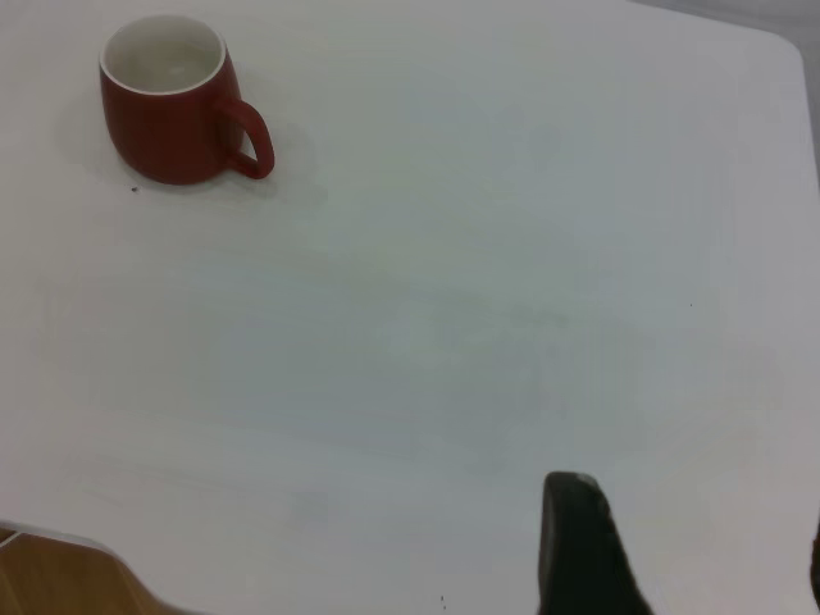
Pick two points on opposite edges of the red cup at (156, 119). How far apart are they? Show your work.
Physical size ≈ 9.8 cm
Edges: (113, 141), (236, 81)
Size in pixels = √((236 − 113)² + (141 − 81)²) = 137 px
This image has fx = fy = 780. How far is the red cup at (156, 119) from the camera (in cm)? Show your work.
Distance from the camera = focal length × physical size ÷ size in pixels = 780 × 9.8 ÷ 137 = 55.8 cm
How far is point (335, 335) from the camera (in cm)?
53.1
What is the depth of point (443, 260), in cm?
57.0
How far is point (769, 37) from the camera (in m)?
0.728
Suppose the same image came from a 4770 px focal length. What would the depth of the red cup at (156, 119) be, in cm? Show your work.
Distance from the camera = focal length × physical size ÷ size in pixels = 4770 × 9.8 ÷ 137 = 341.2 cm
